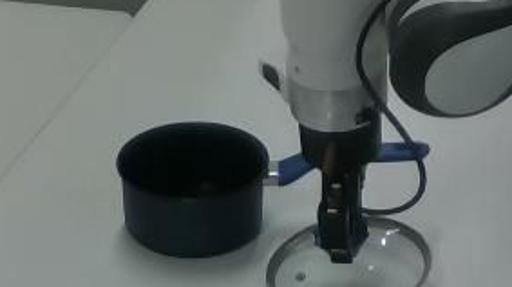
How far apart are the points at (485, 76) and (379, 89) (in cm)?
14.3
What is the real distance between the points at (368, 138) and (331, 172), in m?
0.05
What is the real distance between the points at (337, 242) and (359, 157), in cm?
9.1
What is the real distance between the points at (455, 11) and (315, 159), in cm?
23.0
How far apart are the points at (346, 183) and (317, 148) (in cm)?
4.7
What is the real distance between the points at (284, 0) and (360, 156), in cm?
17.4
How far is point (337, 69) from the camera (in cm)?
92.9
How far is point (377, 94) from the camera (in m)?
0.96
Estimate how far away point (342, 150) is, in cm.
99.7
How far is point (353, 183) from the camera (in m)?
1.04
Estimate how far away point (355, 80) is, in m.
0.94
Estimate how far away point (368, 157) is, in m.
1.01
